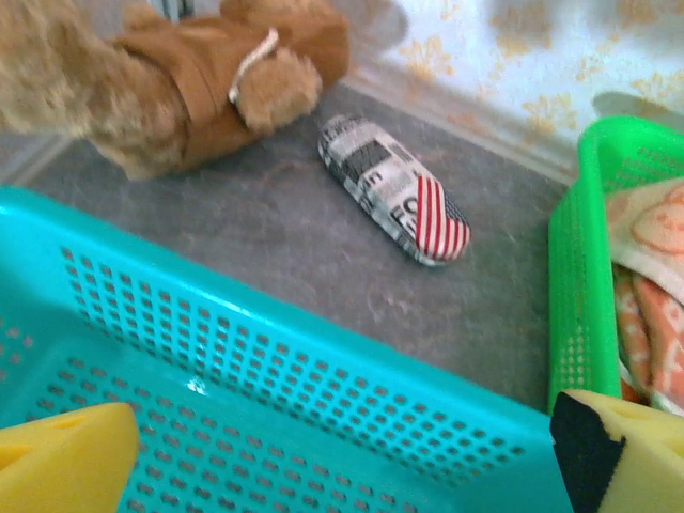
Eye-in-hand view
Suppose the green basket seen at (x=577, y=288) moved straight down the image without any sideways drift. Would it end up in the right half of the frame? Yes.
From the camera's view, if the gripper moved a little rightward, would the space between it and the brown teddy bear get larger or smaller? Larger.
